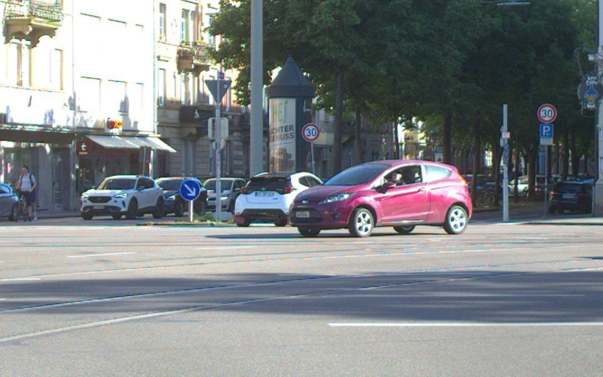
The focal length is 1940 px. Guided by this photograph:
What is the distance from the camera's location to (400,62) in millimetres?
68527

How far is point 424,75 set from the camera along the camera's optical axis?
245 ft

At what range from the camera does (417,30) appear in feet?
225

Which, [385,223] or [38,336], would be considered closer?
[38,336]

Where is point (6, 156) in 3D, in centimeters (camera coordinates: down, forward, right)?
(-131, 7899, -1204)

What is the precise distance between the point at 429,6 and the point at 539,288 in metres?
48.3

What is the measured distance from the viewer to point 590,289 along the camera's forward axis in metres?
21.7

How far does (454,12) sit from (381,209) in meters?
35.2

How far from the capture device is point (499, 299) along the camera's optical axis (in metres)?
20.1

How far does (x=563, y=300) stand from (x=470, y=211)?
1808 centimetres

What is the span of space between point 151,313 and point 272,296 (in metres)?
2.61

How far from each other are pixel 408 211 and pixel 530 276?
13.4 m

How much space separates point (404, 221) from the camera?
122 feet

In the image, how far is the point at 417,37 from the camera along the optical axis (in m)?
68.7

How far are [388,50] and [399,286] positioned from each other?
54.5m

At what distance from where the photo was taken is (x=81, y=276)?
2345cm

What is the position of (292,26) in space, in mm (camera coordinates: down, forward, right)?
(-5678, 68566, -329)

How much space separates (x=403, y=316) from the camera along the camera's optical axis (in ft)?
59.1

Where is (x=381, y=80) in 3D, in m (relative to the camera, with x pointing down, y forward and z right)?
(-4.13, 74.64, 3.07)
